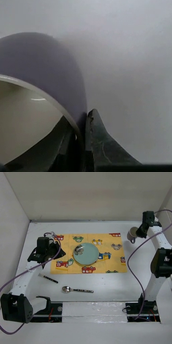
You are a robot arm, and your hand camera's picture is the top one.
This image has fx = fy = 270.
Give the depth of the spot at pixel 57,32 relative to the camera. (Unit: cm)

26.9 cm

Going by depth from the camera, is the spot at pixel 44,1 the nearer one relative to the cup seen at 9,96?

no

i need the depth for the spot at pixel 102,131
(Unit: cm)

10.8 cm

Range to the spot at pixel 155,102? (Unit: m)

0.268 m

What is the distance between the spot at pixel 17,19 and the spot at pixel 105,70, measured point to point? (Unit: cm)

10.4 cm

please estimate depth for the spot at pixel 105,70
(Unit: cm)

26.9 cm

